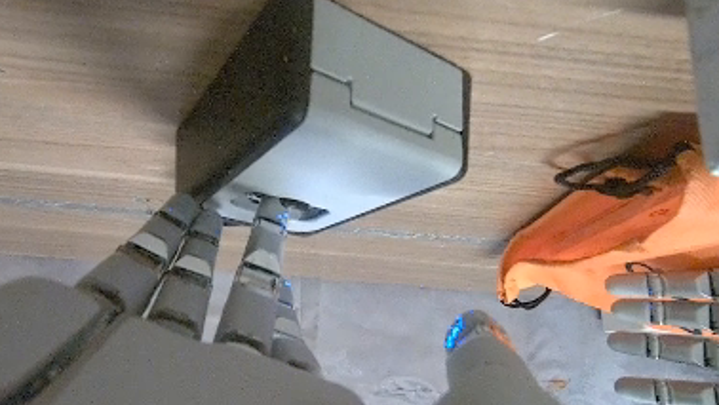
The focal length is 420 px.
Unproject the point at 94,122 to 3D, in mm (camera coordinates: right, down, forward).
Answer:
(-141, -40, 205)

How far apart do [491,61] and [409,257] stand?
335 mm

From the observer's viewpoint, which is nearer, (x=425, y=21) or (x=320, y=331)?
(x=425, y=21)

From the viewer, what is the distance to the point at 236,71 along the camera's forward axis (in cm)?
15.1

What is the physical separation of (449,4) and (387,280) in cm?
51.4

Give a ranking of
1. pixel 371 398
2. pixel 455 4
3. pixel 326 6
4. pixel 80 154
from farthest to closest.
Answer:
1. pixel 371 398
2. pixel 80 154
3. pixel 455 4
4. pixel 326 6

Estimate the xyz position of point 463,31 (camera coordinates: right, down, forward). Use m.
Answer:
(0.034, -0.055, 0.167)

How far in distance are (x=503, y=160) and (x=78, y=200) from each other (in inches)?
12.31

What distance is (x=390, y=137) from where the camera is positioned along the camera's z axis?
0.458 feet

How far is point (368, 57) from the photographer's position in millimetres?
140

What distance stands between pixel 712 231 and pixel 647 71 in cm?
8.8

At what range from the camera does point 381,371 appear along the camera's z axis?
0.61 metres

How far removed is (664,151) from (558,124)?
0.07m

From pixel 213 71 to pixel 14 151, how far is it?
0.16 m

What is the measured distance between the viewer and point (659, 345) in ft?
1.13

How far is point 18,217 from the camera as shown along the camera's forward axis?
13.82 inches

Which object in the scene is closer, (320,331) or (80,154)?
(80,154)

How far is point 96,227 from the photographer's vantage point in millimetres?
376

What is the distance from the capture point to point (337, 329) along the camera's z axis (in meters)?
0.61

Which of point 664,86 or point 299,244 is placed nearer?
point 664,86

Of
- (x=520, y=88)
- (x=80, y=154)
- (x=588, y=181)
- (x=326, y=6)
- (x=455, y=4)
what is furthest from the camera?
(x=588, y=181)

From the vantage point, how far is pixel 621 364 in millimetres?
801

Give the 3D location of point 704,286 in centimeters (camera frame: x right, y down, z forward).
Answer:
(21.5, 5.3, 32.3)
